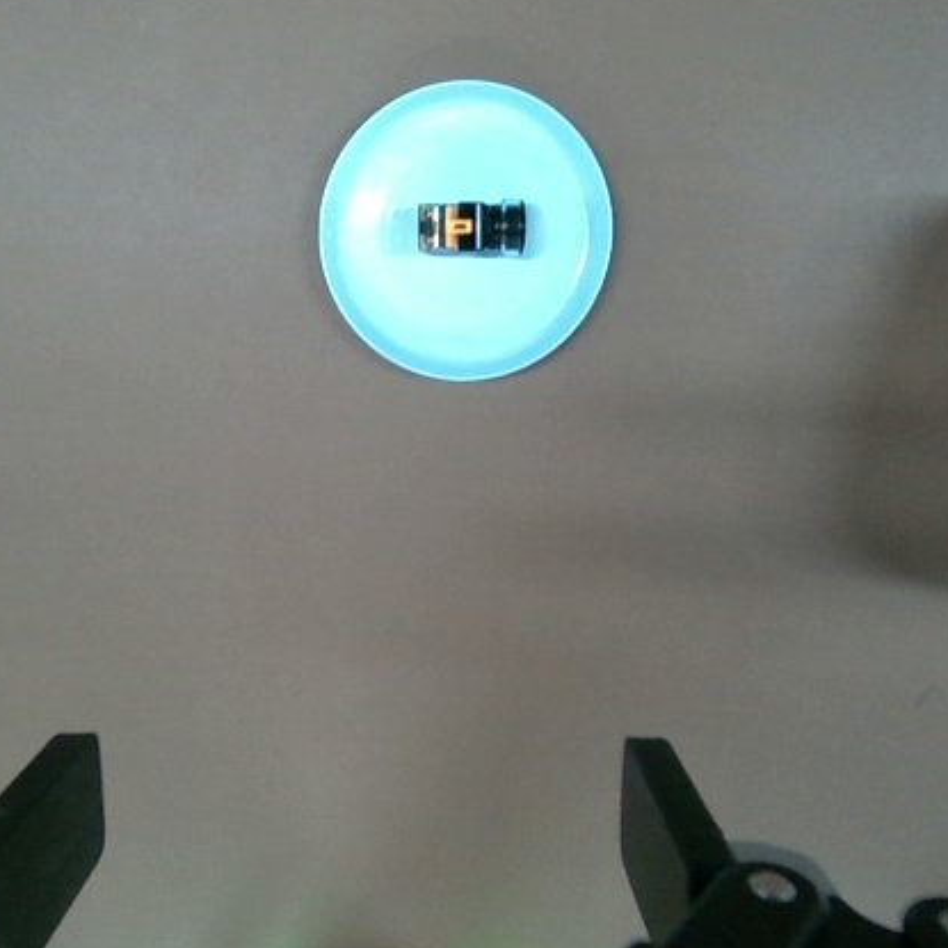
the light blue plate at (x=474, y=316) left/right of gripper = Right
remaining gripper advance to the light blue plate at (x=474, y=316) = 16.9 inches
gripper-frame up/down to the light blue plate at (x=474, y=316) = Up 4.5 inches
